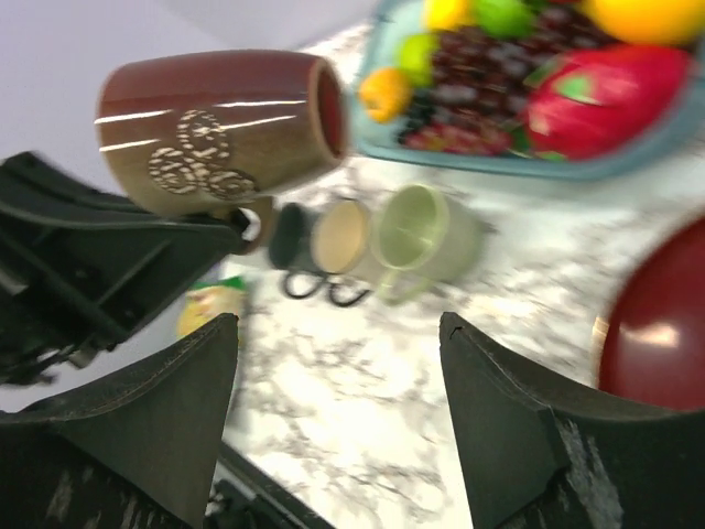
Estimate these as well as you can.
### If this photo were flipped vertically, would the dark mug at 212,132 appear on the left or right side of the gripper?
left

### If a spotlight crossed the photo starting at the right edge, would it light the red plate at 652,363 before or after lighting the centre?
before

